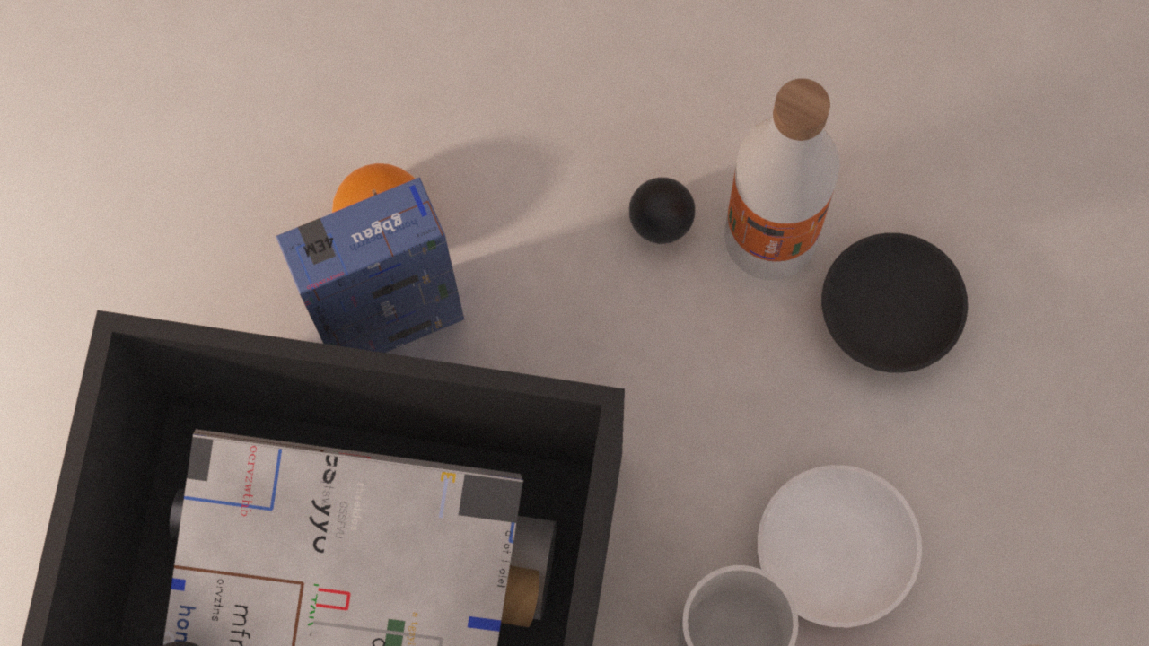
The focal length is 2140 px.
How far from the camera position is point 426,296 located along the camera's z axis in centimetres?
129.5

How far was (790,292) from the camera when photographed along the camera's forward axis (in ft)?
4.511

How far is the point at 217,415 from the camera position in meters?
1.355

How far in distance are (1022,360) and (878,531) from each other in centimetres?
14.7

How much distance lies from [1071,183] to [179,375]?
0.585 metres

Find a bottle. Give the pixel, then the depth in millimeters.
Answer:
(783,185), 1226 millimeters

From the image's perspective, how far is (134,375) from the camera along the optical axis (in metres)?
1.259

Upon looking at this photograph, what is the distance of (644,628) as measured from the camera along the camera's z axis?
1317mm

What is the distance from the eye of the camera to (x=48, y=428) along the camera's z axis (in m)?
1.357

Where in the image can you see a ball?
[662,210]

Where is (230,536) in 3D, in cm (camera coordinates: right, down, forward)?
(-19.2, 11.9, 118.8)

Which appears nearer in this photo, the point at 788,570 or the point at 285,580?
the point at 285,580

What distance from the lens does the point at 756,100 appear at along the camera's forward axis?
141.1 cm

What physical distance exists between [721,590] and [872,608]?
93 millimetres

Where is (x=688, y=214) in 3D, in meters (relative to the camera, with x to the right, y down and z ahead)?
(0.073, -0.069, 1.355)

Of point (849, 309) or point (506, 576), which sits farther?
point (849, 309)

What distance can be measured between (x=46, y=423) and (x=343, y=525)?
268 mm

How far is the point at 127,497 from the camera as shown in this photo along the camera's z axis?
4.213 feet
